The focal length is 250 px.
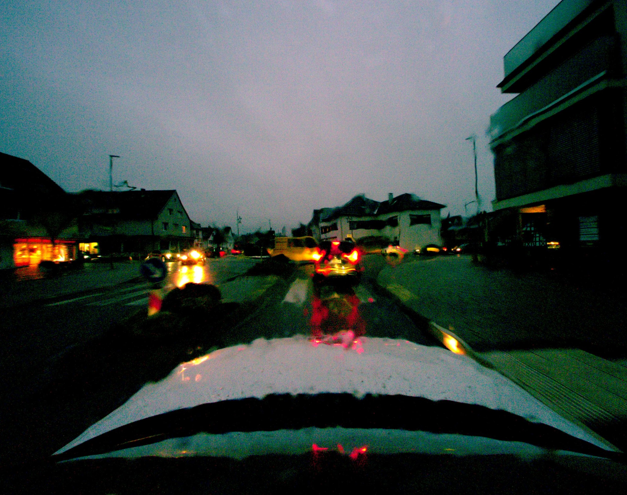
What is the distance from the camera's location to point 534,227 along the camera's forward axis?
11.0 meters

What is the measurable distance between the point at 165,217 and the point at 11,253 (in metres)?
22.4

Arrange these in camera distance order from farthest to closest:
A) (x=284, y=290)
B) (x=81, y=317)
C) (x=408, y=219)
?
(x=408, y=219)
(x=284, y=290)
(x=81, y=317)

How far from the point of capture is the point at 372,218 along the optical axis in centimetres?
4912

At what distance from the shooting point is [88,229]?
4303cm

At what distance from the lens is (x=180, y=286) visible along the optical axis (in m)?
5.89

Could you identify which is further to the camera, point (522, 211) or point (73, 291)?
point (522, 211)

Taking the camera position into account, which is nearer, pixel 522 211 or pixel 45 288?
pixel 45 288

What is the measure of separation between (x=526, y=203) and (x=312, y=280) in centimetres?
1008

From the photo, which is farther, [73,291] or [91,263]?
[91,263]

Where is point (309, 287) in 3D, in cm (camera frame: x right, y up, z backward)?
(-11, -139, -896)

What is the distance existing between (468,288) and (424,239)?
37248mm

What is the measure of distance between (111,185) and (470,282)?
2340 cm

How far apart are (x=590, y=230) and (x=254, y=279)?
1286 centimetres

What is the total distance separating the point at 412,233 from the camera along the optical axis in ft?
136

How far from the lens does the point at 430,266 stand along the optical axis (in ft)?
41.9

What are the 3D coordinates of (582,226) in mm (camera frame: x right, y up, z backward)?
(10064, 758, -8856)

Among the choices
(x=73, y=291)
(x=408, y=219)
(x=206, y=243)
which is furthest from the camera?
(x=206, y=243)

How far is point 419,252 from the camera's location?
33470mm

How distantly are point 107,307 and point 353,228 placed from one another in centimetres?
4399

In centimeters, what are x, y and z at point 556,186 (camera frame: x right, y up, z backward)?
(944, 235, -921)

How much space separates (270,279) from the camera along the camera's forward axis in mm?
10548

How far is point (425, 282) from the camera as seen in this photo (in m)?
8.46
